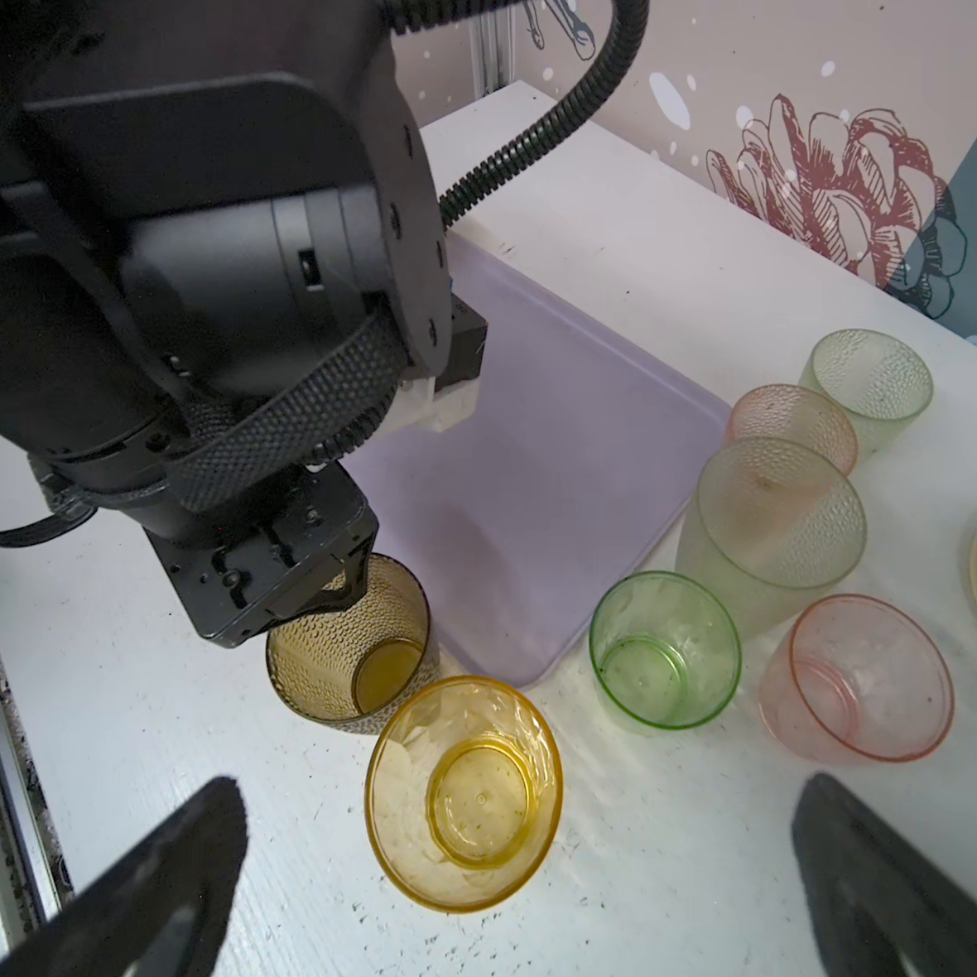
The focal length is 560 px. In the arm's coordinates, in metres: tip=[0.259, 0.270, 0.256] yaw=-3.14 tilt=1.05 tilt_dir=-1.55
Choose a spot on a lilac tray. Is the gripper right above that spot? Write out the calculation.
Lilac tray: at (547, 476)
Going straight down, the gripper lands at: (531, 844)
Offset right in the image ~ 0.014 m
Offset up in the image ~ 0.221 m
Image right, in the arm's axes = (cos(yaw), sin(yaw)) = (cos(-3.14), sin(-3.14)) = (-1.000, -0.002)
Image up, in the arm's axes = (-sin(yaw), cos(yaw)) = (0.002, -1.000)
Move = offset right * image right + offset up * image up = 0.014 * (-1.000, -0.002) + 0.221 * (0.002, -1.000) = (-0.014, -0.221) m
Target = tip + move = (0.259, 0.270) + (-0.014, -0.221) = (0.245, 0.049) m
Distance to move = sqrt((-0.014)**2 + (-0.221)**2) = 0.221 m
Lined up (within 0.02 m)? 0.221 >= 0.02, so no
